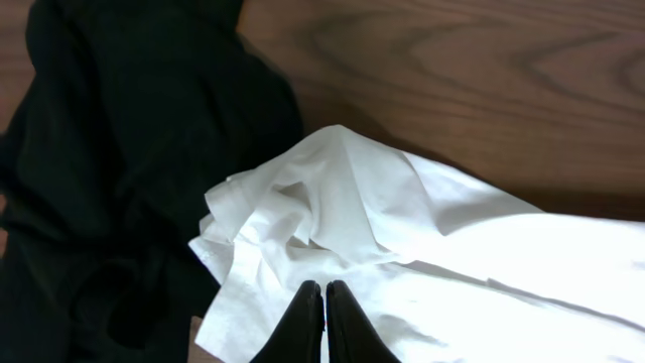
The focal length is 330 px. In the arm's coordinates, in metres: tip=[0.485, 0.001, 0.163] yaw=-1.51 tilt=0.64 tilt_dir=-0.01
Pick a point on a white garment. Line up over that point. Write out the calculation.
White garment: pixel (350, 210)
Spot straight below the gripper: (313, 267)
Offset right in the image ≈ 0.022 m
Offset up in the image ≈ 0.035 m
Image right, in the arm's axes = (cos(yaw), sin(yaw)) = (cos(-1.51), sin(-1.51)) = (0.061, -0.998)
Image up, in the arm's axes = (-sin(yaw), cos(yaw)) = (0.998, 0.061)
Move = offset right × image right + offset up × image up = 0.022 × (0.061, -0.998) + 0.035 × (0.998, 0.061) = (0.036, -0.020) m
Target = tip + move = (0.485, 0.001) + (0.036, -0.020) = (0.521, -0.019) m
Length of the move = √(0.036² + (-0.020)²) = 0.041 m
Lined up to begin with (within 0.02 m)? 0.041 ≥ 0.02, so no
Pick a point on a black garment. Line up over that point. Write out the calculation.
Black garment: pixel (157, 111)
Spot straight below the gripper: (313, 267)
Offset right in the image ≈ -0.123 m
Offset up in the image ≈ 0.116 m
Image right, in the arm's axes = (cos(yaw), sin(yaw)) = (cos(-1.51), sin(-1.51)) = (0.061, -0.998)
Image up, in the arm's axes = (-sin(yaw), cos(yaw)) = (0.998, 0.061)
Move = offset right × image right + offset up × image up = -0.123 × (0.061, -0.998) + 0.116 × (0.998, 0.061) = (0.108, 0.130) m
Target = tip + move = (0.485, 0.001) + (0.108, 0.130) = (0.593, 0.131) m
Length of the move = √(0.108² + 0.130²) = 0.169 m
Lined up to begin with (within 0.02 m)? 0.169 ≥ 0.02, so no
